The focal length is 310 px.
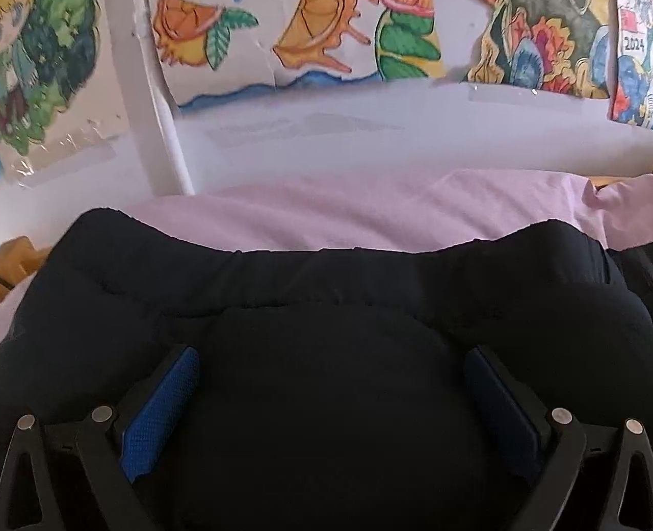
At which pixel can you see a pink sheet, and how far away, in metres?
(353,213), 0.229 metres

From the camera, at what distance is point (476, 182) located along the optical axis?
0.249 metres

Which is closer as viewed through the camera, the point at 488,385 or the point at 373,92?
the point at 488,385

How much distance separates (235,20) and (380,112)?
0.162 m

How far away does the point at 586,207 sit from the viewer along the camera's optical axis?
0.234 m

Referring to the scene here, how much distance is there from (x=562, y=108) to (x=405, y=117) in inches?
8.40

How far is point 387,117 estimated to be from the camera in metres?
0.275

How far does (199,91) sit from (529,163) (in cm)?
37.4

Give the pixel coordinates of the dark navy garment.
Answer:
[328,300]

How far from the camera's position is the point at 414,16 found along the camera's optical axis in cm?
20.9

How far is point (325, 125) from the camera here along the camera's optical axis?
278 mm

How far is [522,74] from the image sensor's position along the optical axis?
241 mm

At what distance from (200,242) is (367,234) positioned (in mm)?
116

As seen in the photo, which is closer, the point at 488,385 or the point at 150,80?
the point at 488,385

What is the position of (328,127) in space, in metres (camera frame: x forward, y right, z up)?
(0.280, 0.001, 0.132)

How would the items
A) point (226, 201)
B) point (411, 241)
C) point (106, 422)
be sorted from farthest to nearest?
point (226, 201) > point (411, 241) > point (106, 422)

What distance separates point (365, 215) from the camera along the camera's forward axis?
0.228 m

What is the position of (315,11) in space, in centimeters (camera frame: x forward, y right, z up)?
(20.0, -1.0, 21.4)

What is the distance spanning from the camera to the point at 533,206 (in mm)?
230
